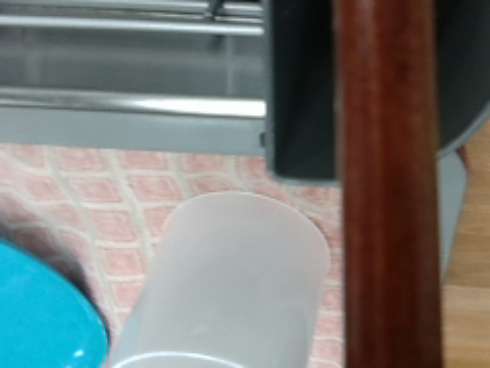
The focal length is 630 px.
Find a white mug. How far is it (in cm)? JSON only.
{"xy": [222, 307], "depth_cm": 21.0}
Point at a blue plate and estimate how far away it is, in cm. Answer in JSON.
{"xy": [40, 327], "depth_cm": 31.6}
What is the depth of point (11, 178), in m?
0.251
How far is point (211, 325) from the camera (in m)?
0.204
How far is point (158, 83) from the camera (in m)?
0.194
